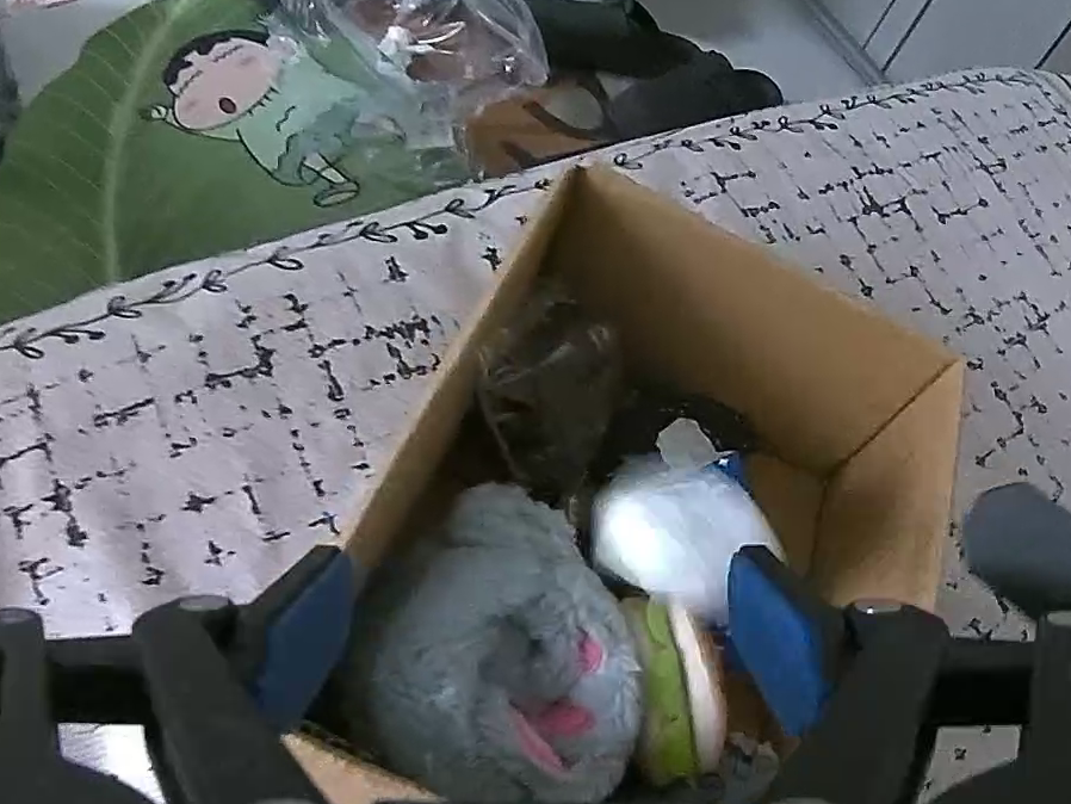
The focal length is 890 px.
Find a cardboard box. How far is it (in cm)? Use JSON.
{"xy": [864, 366], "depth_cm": 29.6}
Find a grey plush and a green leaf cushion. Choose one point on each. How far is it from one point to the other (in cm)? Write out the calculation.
Grey plush: at (494, 641), depth ~ 22.2 cm
Green leaf cushion: at (169, 137), depth ~ 92.0 cm
Difference across the image ~ 51.6 cm
Depth difference = 92.0 - 22.2 = 69.8 cm
Distance = sqrt(difference across the image**2 + depth difference**2) = sqrt(51.6**2 + 69.8**2) = 86.8 cm
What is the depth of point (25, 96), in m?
0.91
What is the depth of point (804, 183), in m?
0.43
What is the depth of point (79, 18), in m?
0.99
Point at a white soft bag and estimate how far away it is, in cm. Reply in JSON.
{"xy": [673, 527], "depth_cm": 24.9}
